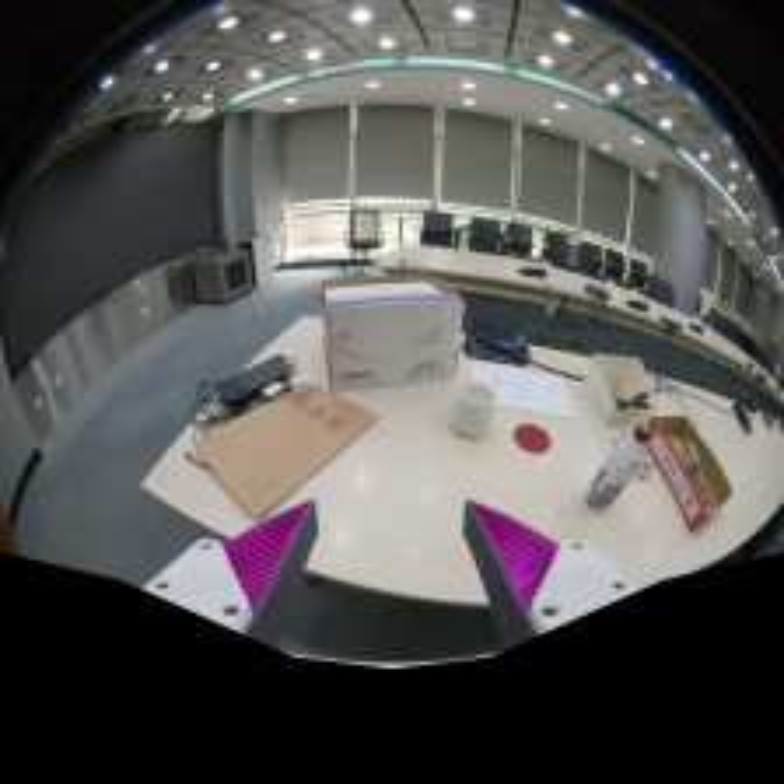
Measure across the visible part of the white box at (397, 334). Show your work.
Real size ~ 31.6 cm
Edges: (323, 334), (460, 334)
Size in the image = 460 - 323 = 137 px
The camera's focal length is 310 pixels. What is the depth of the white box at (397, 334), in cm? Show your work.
Depth = focal length * real size / size in the image = 310 * 31.6 / 137 = 71.5 cm
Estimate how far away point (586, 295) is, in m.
1.708
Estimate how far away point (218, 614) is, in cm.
5.4
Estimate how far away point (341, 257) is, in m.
4.920
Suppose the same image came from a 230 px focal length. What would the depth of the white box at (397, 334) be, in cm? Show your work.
Depth = focal length * real size / size in the image = 230 * 31.6 / 137 = 53.1 cm
